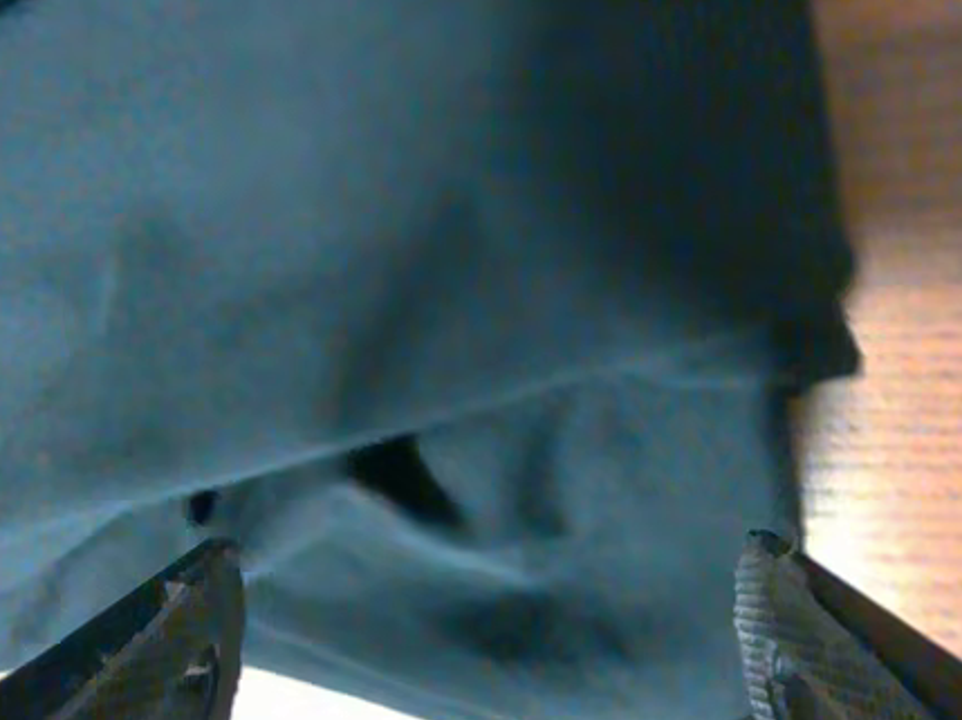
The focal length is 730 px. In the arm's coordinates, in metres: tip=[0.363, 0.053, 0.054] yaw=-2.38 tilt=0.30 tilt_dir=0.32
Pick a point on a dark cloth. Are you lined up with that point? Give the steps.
Dark cloth: pixel (445, 375)
Where the gripper would land: (563, 416)
Gap right in the picture ≈ -0.026 m
Gap up in the picture ≈ 0.006 m
Picture right, in the arm's axes = (cos(yaw), sin(yaw)) = (cos(-2.38), sin(-2.38)) = (-0.724, -0.690)
Picture up, in the arm's axes = (-sin(yaw), cos(yaw)) = (0.690, -0.724)
Move = gap right · picture right + gap up · picture up = -0.026 · (-0.724, -0.690) + 0.006 · (0.690, -0.724) = (0.023, 0.014) m
Target = tip + move = (0.363, 0.053) + (0.023, 0.014) = (0.386, 0.067) m
Length of the move = √(0.023² + 0.014²) = 0.027 m
Lined up (within 0.02 m)? 0.027 ≥ 0.02, so no
